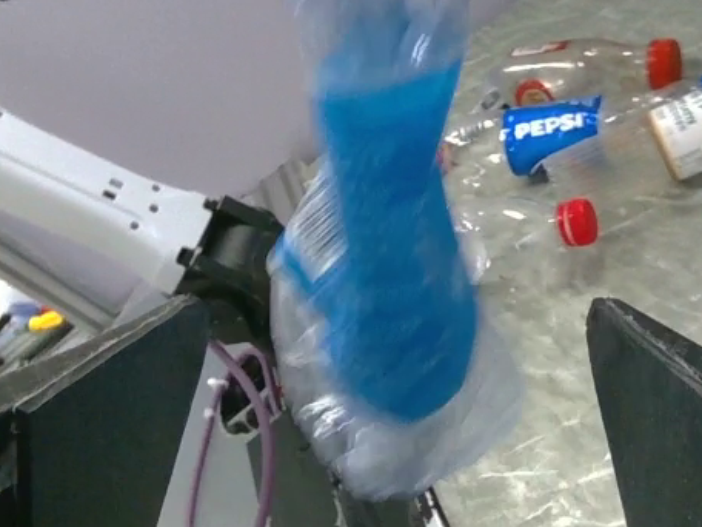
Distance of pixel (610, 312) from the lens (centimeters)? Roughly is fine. 13 cm
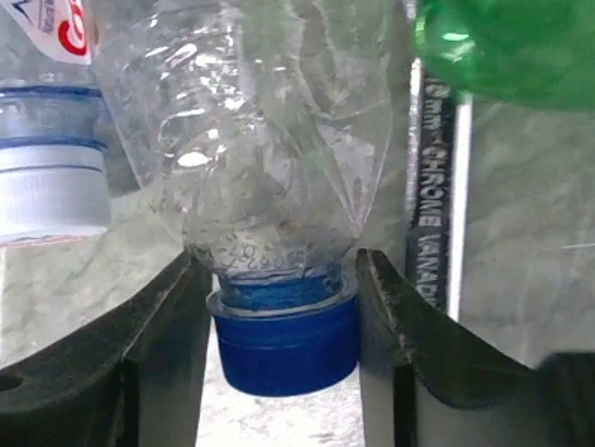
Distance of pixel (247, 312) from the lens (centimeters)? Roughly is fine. 13 cm
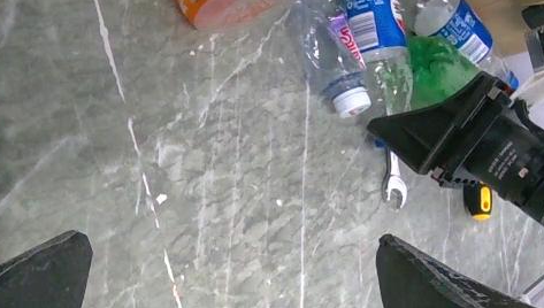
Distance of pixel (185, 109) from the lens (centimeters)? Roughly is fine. 39 cm
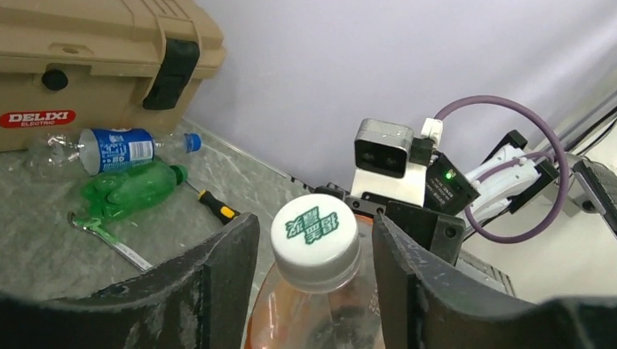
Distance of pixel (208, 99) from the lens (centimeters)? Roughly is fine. 76 cm
